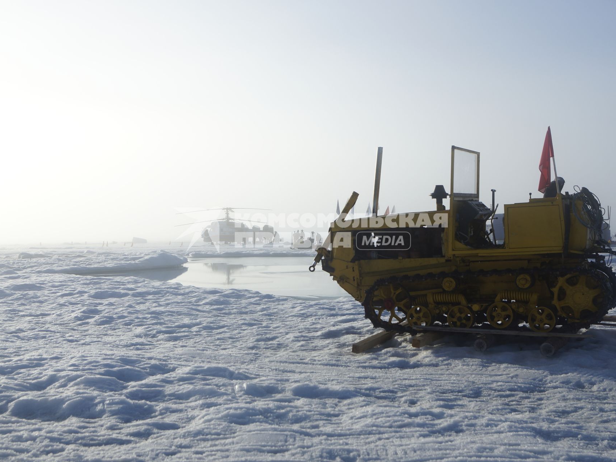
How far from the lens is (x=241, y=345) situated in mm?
7498

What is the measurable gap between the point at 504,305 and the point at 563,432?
2.90 meters

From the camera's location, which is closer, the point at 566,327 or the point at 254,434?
the point at 254,434

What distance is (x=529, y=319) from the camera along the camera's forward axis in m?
6.50

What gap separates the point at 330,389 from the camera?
493 cm

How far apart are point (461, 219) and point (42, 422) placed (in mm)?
5670

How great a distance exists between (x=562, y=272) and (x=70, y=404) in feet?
18.4

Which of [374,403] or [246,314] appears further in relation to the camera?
[246,314]

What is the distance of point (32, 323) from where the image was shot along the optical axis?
849cm

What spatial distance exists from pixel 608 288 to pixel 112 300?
9.38 meters

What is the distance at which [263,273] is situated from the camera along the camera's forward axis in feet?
71.6

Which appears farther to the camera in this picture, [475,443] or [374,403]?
[374,403]

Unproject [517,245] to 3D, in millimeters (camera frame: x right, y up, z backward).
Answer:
(2682, -193, -6493)

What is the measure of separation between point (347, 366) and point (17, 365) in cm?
371

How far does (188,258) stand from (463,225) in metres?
32.1

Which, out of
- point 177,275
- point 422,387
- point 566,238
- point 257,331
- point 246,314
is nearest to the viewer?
point 422,387

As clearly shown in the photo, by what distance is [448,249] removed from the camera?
6917mm

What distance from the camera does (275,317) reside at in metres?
9.95

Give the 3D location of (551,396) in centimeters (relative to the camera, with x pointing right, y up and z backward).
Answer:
(232, -158, -483)

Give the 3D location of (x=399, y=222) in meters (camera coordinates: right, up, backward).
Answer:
(1.33, 0.12, -7.34)

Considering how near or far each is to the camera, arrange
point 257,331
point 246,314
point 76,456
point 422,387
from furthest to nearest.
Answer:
1. point 246,314
2. point 257,331
3. point 422,387
4. point 76,456

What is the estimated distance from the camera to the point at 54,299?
10975 millimetres

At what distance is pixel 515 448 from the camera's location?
3453 mm
